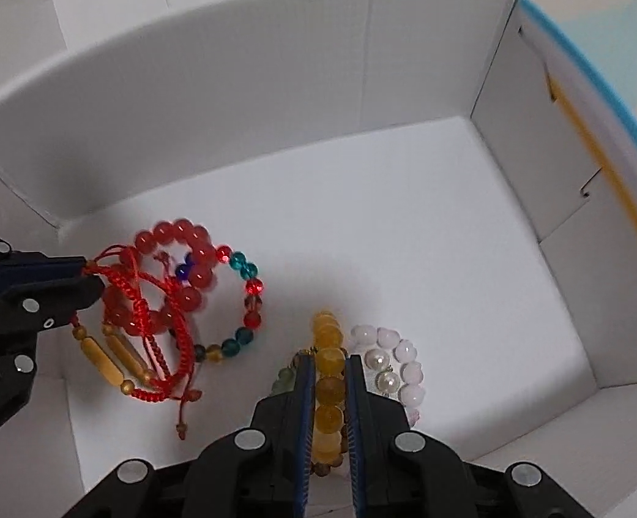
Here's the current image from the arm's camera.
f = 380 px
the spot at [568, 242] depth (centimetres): 19.0
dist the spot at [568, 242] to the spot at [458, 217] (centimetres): 7.3
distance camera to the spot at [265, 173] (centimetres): 24.2
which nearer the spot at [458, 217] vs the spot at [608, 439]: spot at [608, 439]
